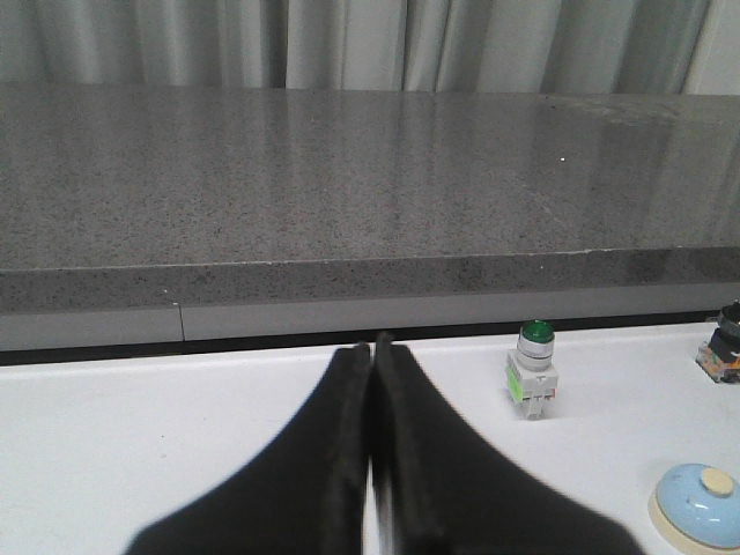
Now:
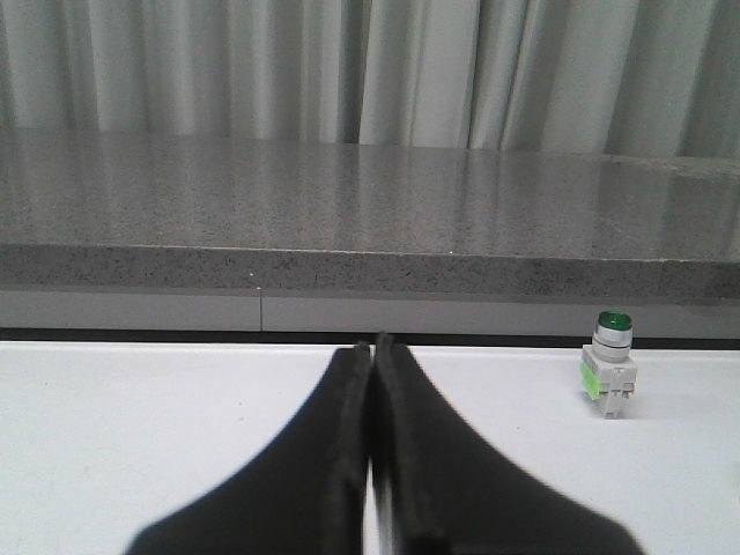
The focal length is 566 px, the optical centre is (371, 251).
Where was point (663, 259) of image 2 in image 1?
[587, 250]
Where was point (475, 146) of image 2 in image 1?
[410, 86]
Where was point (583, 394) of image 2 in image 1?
[506, 393]
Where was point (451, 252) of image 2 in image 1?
[378, 255]
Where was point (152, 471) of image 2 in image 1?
[70, 532]
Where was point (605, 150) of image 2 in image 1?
[541, 88]
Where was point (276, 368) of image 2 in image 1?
[201, 386]
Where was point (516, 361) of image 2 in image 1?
[445, 356]
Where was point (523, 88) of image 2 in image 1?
[458, 24]
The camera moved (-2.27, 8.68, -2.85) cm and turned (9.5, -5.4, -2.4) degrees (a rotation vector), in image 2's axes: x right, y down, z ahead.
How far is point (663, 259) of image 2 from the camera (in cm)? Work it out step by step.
Same point in image 1: (587, 250)
Lens distortion: small
Without the rotation = (587, 250) rotated by (-9.5, 5.4, 2.4) degrees = (652, 358)
Parallax in y = 358 - 259 = 99 px
Pixels from centre = 358 - 251 = 107 px
Depth = (focal length * move down - pixels from centre * move ahead) / parallax = (566 * 8.68 - 107 * (-2.85)) / 99 = (4912.88 - (-304.95)) / 99 = 5217.83 / 99 = 52.7 cm
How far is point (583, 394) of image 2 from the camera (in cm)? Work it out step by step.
Same point in image 1: (506, 393)
Lens distortion: small
Without the rotation = (506, 393) rotated by (-9.5, 5.4, 2.4) degrees = (565, 511)
Parallax in y = 511 - 394 = 117 px
Pixels from centre = 511 - 251 = 260 px
Depth = (focal length * move down - pixels from centre * move ahead) / parallax = (566 * 8.68 - 260 * (-2.85)) / 117 = (4912.88 - (-741)) / 117 = 5653.88 / 117 = 48.3 cm
